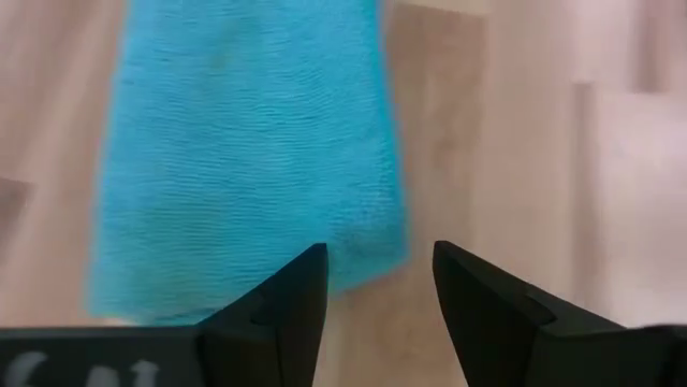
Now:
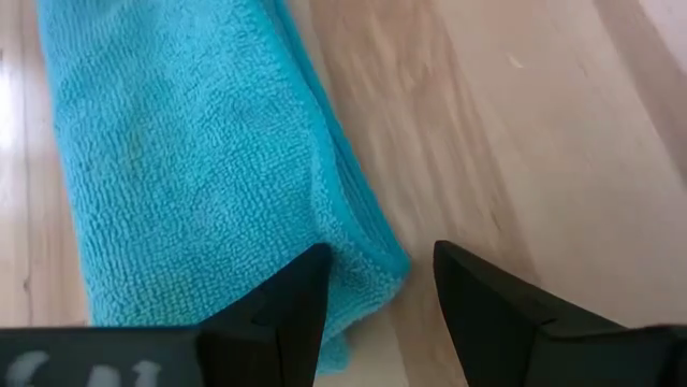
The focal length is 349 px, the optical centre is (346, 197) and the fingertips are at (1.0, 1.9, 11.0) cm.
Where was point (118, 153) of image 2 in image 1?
[199, 61]
